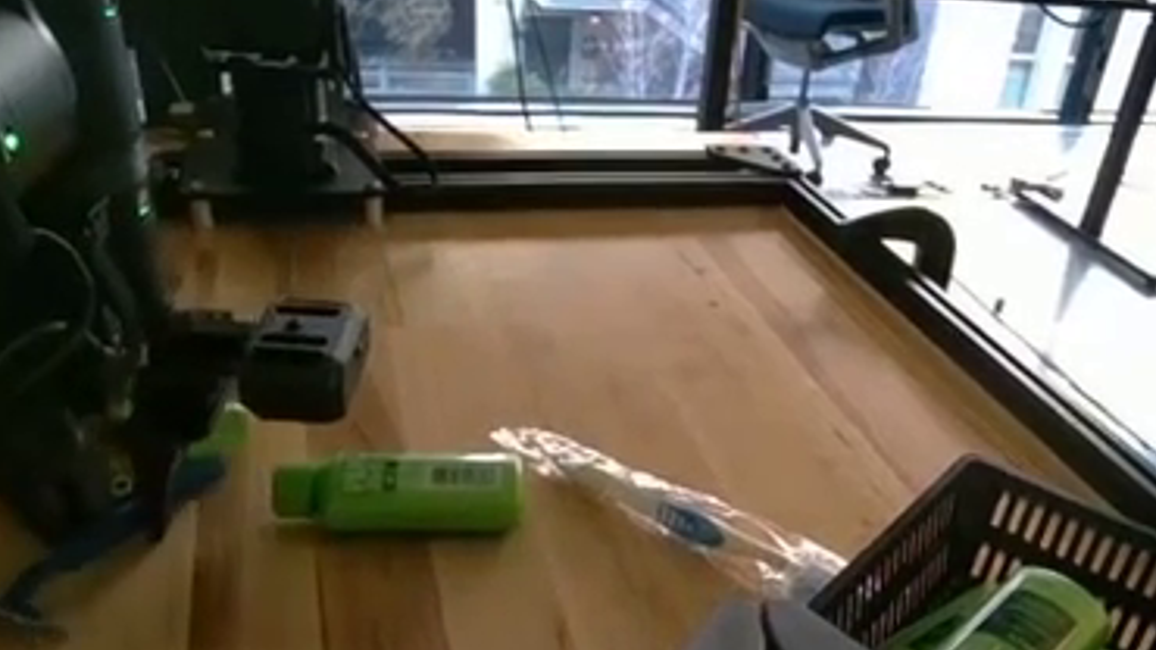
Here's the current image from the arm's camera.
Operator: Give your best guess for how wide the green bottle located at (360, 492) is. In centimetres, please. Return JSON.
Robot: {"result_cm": 3.1}
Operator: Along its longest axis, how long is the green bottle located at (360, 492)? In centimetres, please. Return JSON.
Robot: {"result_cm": 9.7}
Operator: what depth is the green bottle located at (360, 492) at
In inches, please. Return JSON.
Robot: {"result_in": 15.6}
